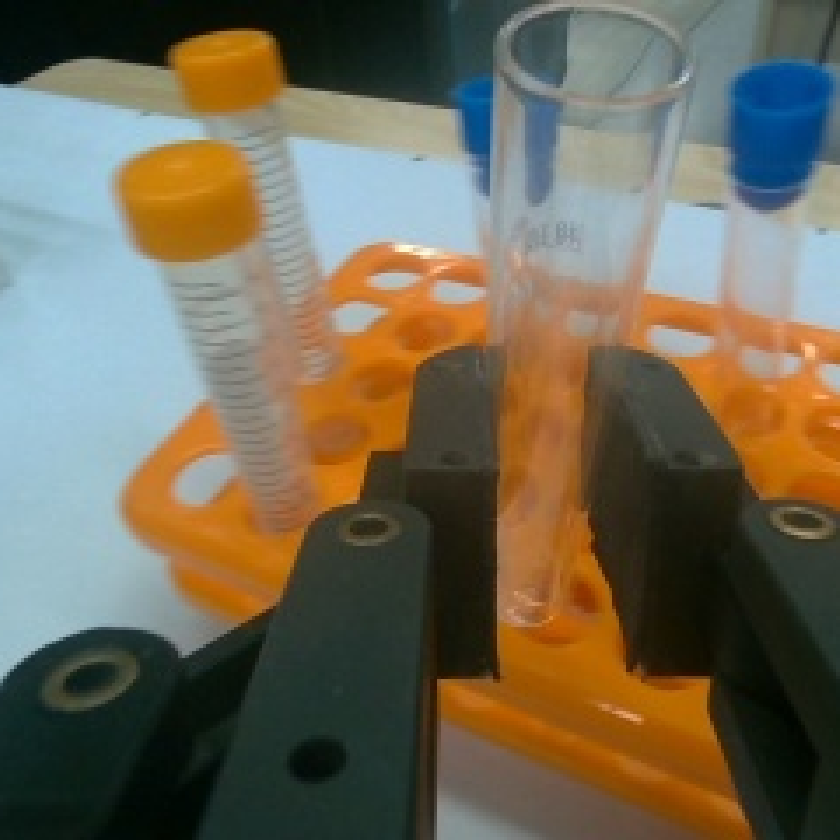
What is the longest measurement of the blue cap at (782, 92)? about 0.9 inches
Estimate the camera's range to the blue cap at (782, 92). about 5.1 inches
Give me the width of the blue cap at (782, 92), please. about 0.6 inches
